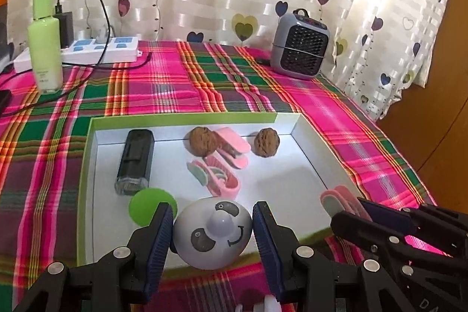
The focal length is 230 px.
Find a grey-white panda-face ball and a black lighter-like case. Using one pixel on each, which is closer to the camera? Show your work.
Grey-white panda-face ball: at (213, 234), depth ≈ 10.4 cm
Black lighter-like case: at (135, 160), depth ≈ 18.5 cm
Depths: 10.4 < 18.5
Closer: grey-white panda-face ball
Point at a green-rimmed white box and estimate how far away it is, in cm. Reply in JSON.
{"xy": [309, 138], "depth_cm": 25.8}
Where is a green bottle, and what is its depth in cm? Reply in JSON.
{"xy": [44, 46], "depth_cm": 22.1}
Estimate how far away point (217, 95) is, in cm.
32.1
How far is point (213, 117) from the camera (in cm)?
23.6
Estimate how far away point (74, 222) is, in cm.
15.6
